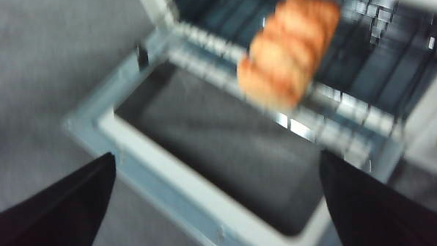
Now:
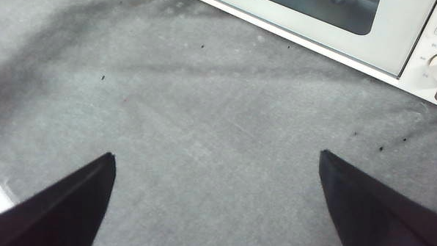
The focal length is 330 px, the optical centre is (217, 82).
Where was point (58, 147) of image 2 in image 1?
hidden
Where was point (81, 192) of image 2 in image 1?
on the gripper
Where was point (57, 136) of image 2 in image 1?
hidden
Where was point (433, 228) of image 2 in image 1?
on the gripper
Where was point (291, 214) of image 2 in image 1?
out of view
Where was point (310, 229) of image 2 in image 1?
out of view
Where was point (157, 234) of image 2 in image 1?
out of view
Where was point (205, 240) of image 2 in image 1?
out of view
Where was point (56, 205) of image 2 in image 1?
on the gripper
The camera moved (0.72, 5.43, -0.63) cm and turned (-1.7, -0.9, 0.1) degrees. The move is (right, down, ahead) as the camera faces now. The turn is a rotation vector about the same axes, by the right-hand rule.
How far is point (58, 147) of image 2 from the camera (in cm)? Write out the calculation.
In image 1: hidden, so can't triangulate
Estimated depth ≈ 35.5 cm
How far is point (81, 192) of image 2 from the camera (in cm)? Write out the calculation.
In image 1: it moves with the camera, so can't triangulate
Estimated depth ≈ 9.6 cm
